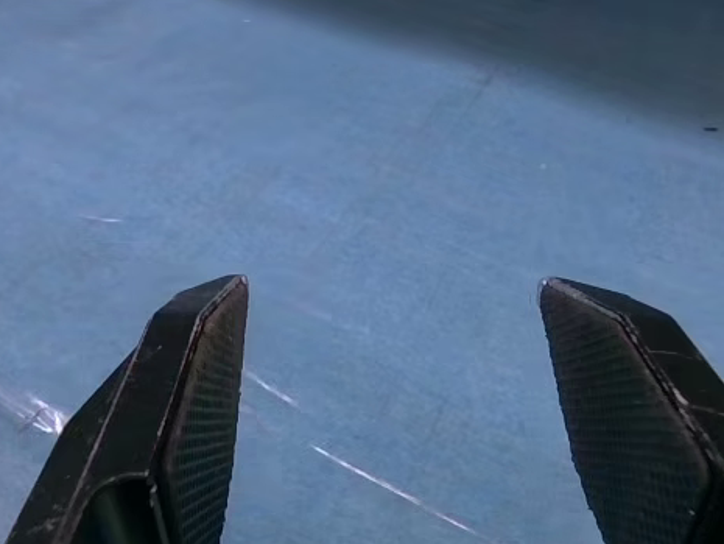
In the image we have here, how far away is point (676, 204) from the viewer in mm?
257

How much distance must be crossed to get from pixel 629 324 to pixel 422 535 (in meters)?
0.09

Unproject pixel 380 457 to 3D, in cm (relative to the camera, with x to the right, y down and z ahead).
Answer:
(0.5, 4.9, 16.5)

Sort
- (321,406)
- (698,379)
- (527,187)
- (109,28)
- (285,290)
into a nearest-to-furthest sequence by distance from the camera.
1. (698,379)
2. (321,406)
3. (285,290)
4. (527,187)
5. (109,28)

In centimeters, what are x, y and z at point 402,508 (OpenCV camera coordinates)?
(1.0, 5.9, 15.6)

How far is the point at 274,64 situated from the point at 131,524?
0.922 ft

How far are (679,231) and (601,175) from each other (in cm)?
4.0

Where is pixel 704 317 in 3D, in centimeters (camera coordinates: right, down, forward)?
(11.5, 1.5, 21.4)

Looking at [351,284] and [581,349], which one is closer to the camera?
[581,349]

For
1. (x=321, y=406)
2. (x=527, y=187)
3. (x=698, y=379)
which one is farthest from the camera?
(x=527, y=187)

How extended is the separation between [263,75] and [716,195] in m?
0.21

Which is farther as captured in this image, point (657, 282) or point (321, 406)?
point (657, 282)

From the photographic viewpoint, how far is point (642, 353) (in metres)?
0.08

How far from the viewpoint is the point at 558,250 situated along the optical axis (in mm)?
230

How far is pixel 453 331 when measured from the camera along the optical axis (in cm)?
19.8

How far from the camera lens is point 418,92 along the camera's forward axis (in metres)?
0.30

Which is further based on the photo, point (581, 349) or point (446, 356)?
point (446, 356)

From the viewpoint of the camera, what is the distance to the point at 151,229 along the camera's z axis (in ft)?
0.71

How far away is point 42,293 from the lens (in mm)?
191

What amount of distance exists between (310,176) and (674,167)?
6.36 inches

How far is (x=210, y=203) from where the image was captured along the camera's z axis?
229 mm

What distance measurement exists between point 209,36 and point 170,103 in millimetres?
71

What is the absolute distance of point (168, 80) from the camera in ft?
0.95
